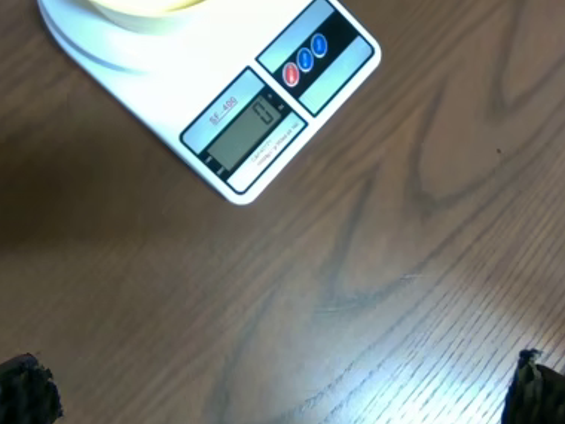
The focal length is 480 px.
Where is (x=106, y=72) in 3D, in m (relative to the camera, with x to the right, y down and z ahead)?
(-0.111, -0.088, 0.307)

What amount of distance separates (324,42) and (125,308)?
22.1cm

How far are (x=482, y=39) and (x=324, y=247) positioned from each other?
0.20m

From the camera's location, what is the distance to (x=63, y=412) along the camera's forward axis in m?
0.30

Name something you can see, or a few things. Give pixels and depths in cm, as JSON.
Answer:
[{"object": "scale", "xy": [250, 116], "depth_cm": 31.7}]

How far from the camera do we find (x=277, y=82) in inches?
12.69

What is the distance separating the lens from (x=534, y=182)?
354 millimetres

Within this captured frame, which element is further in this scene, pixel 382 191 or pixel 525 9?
pixel 525 9

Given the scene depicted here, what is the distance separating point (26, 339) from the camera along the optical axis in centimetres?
30.1

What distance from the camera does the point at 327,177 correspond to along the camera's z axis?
33.7 cm

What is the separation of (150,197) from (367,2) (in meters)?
0.21

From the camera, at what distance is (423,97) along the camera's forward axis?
353 mm

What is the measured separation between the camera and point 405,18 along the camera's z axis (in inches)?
14.20

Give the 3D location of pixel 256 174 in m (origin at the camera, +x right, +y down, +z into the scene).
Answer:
(-0.017, -0.024, 0.316)

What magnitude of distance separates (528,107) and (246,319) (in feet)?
0.85

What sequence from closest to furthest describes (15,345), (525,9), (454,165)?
(15,345) → (454,165) → (525,9)

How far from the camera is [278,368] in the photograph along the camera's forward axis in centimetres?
31.5
